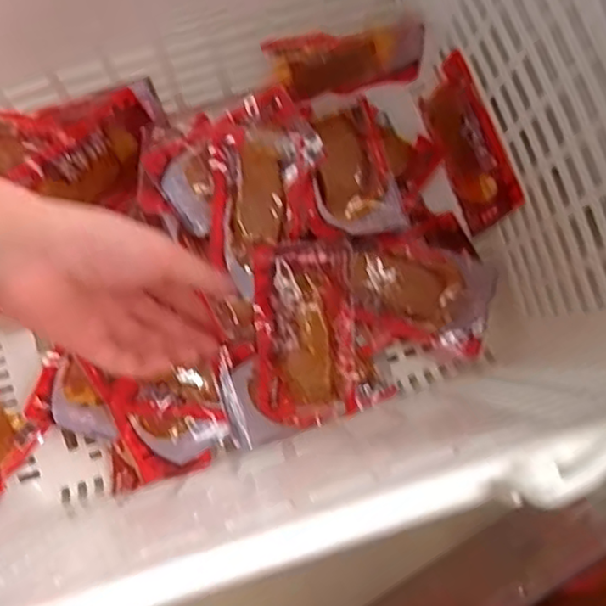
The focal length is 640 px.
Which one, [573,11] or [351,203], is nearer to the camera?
[573,11]

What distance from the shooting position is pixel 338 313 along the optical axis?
0.42 m

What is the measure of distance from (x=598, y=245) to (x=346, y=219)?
0.16m

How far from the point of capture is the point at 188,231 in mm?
415

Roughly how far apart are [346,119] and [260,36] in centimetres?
8.5

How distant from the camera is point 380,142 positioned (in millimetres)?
454

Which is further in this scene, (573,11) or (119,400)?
(119,400)

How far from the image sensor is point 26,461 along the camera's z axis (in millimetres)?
425

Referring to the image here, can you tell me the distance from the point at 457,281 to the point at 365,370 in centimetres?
8.8

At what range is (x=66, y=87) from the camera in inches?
15.46

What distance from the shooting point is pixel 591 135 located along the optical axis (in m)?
0.33

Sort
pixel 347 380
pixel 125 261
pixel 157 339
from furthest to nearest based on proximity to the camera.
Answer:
1. pixel 347 380
2. pixel 157 339
3. pixel 125 261

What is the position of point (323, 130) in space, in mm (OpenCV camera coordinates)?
(15, -123, 452)

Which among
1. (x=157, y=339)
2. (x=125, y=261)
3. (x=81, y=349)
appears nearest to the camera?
(x=125, y=261)

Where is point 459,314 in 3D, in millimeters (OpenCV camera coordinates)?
(107, 8, 434)

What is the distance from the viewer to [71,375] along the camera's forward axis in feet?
1.41

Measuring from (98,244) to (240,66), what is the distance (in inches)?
7.62

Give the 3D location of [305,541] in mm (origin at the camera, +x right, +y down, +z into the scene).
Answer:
(1, 83, 220)

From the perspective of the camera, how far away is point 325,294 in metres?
0.42

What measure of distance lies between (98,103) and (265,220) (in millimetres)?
130

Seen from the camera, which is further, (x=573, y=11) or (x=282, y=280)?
(x=282, y=280)

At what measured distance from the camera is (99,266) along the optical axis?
0.975 feet

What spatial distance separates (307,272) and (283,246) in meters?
0.02
